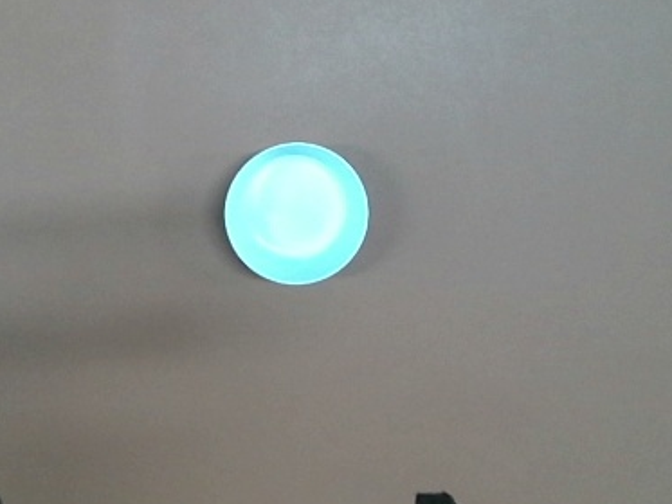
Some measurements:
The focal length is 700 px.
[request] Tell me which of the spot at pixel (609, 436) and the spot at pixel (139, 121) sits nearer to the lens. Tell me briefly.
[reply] Looks like the spot at pixel (139, 121).
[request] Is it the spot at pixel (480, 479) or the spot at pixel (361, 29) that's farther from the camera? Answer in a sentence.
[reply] I'd go with the spot at pixel (480, 479).
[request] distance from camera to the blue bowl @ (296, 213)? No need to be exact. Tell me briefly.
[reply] Around 62 cm.
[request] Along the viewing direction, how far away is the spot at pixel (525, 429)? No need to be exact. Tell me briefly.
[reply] 69 cm or so.
